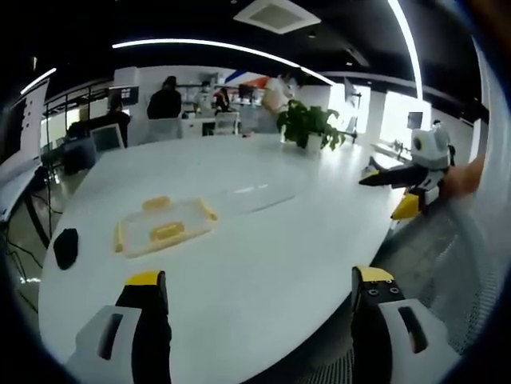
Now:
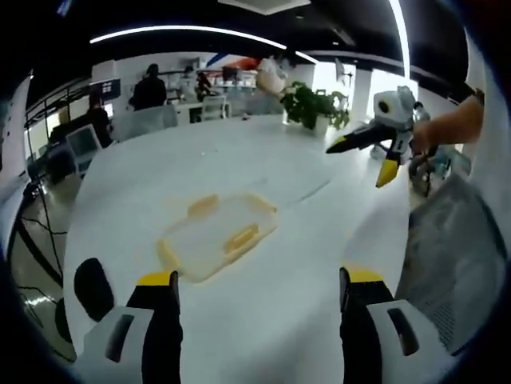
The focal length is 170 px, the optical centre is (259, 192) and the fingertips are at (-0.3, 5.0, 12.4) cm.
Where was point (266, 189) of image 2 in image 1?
[222, 198]
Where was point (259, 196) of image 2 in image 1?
[204, 203]
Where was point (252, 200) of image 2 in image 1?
[198, 205]
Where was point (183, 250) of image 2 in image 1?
[130, 235]
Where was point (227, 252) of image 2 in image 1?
[152, 240]
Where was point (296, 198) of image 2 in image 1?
[247, 209]
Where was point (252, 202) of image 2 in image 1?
[197, 207]
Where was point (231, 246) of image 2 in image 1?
[155, 236]
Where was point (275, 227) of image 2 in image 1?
[207, 230]
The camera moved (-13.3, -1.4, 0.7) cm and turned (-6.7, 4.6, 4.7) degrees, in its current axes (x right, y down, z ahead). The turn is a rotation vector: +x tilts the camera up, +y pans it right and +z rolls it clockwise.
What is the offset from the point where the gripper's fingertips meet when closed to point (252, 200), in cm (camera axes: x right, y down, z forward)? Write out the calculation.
In image 1: (198, 205)
Lens distortion: small
Without the rotation = (198, 205) rotated by (6.7, -4.6, -4.7) degrees = (183, 191)
Parallax in x = 183 - 252 = -69 px
Pixels from centre = 183 - 259 = -76 px
Depth = (focal length * move right - pixels from centre * move ahead) / parallax = (170 * (-13.3) - (-76) * 0.7) / (-69) = (-2261 - (-53.2)) / (-69) = -2207.8 / (-69) = 32.0 cm
Right of the camera = (x - centre x) * depth / focal length = (252 - 259) * 32.0 / 170 = -1.3 cm
Down from the camera = (y - centre y) * depth / focal length = (200 - 192) * 32.0 / 170 = 1.5 cm
Offset = (right, down, depth) - fingertips = (-1.3, 1.5, 32.0) - (-0.3, 5.0, 12.4) = (-1.0, -3.5, 19.6) cm
Between the fingers? no
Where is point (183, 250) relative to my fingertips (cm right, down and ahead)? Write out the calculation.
In image 1: (130, 235)
Lens distortion: too large to triangulate
Estimated depth ≈ 21.6 cm
Right of the camera ≈ -11.0 cm
Down from the camera ≈ 8.2 cm
Offset = (right, down, depth) - fingertips = (-11.0, 8.2, 21.6) - (-0.3, 5.0, 12.4) = (-10.7, 3.2, 9.2) cm
Between the fingers? no
